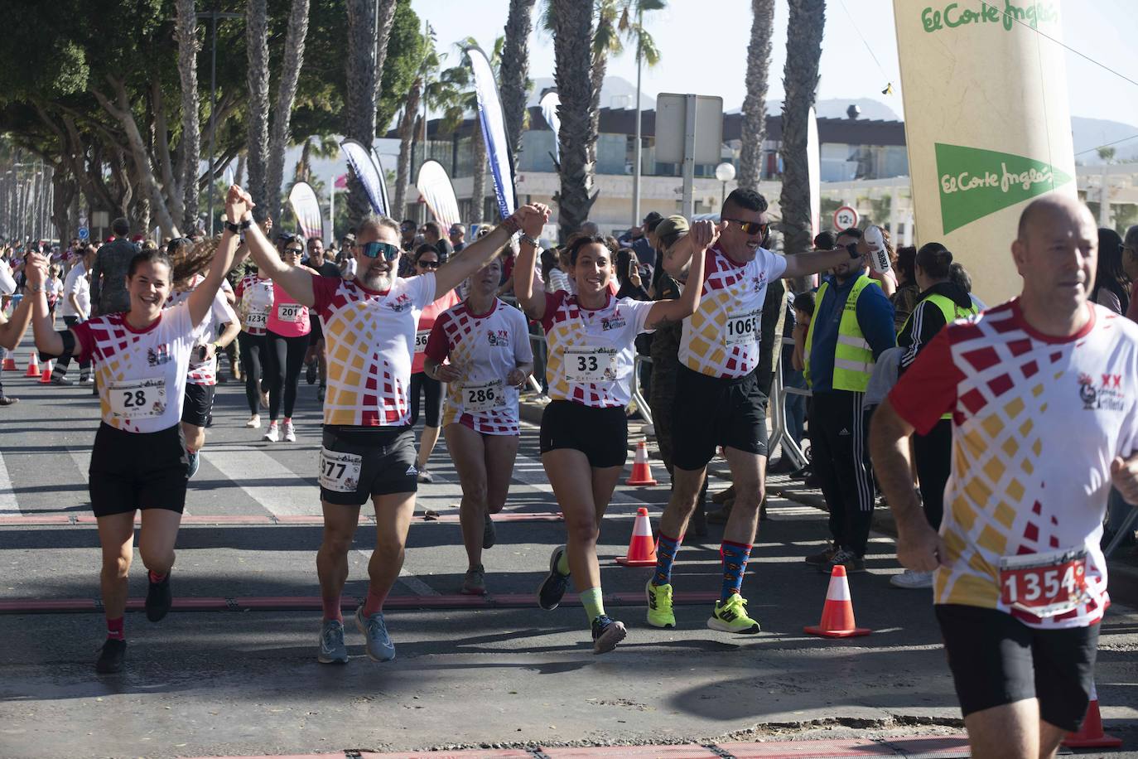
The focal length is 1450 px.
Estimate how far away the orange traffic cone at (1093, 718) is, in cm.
540.6
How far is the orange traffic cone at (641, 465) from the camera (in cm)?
1264.8
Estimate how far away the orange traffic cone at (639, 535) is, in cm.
900.0
